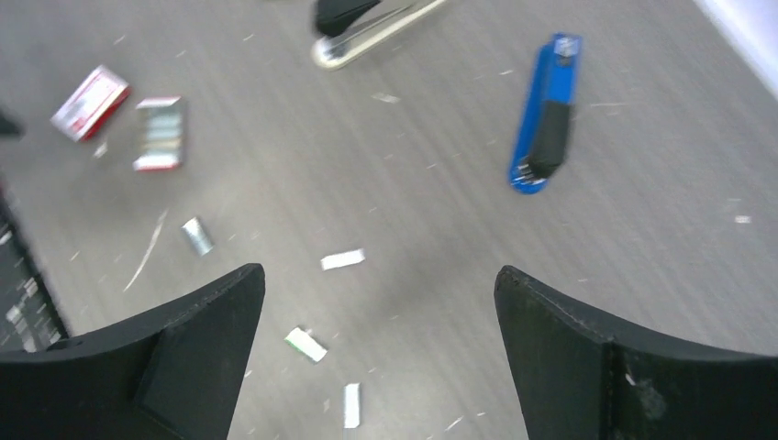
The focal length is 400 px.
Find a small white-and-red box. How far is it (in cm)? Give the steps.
Position in the image: (90, 105)
Edge pixels: (65, 134), (117, 75)
Span in the image = √((117 − 65)² + (134 − 75)²) = 79 px
Actual span ≈ 7.8 cm
Distance = focal length × actual span / span in the image = 400 × 7.8 / 79 = 39.5 cm
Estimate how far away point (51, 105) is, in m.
0.405
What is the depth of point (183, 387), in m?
0.091
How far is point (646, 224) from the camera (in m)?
0.371
